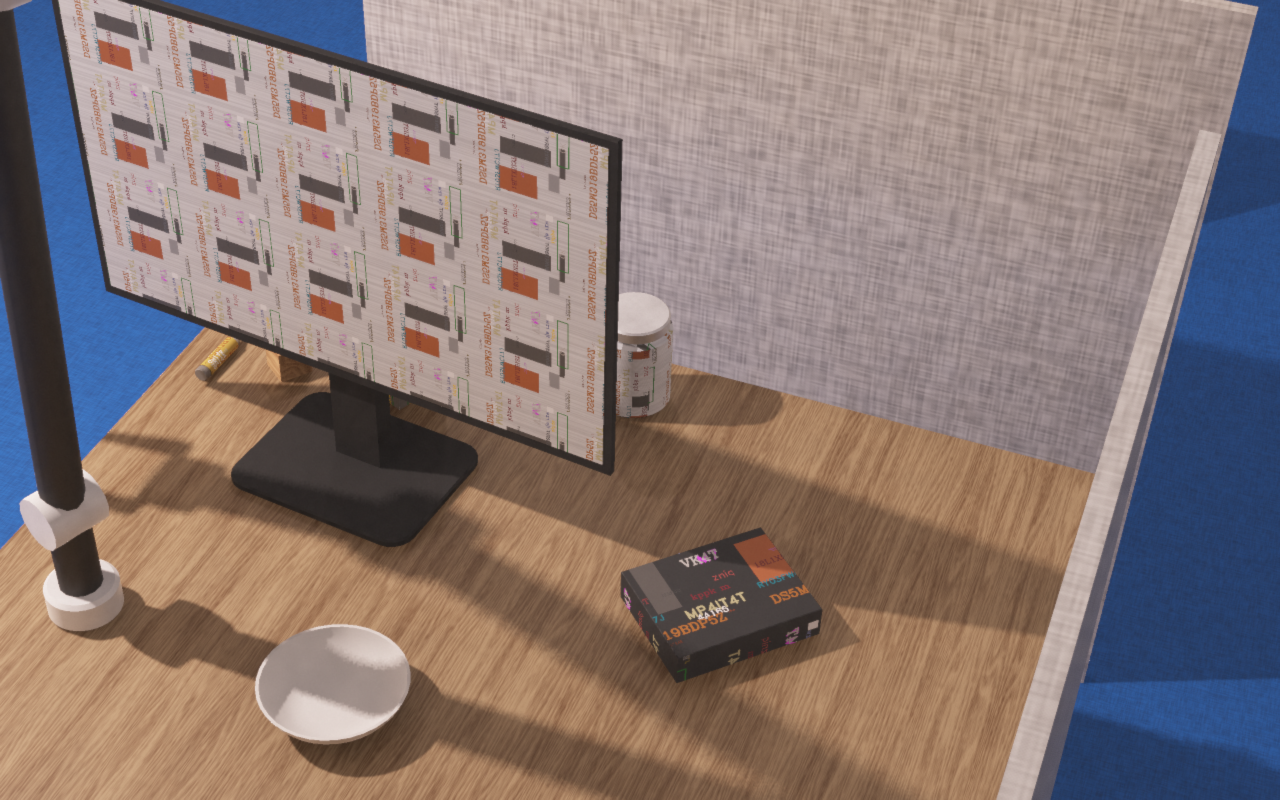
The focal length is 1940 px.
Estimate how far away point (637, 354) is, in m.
2.050
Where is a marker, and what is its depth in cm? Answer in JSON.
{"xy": [216, 358], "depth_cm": 215.0}
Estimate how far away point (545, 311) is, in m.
1.765
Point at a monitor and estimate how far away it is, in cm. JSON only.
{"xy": [354, 249], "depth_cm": 183.7}
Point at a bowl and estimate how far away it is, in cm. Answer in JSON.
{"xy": [333, 683], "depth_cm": 180.5}
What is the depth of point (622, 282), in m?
2.537
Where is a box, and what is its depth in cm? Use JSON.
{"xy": [720, 604], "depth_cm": 185.2}
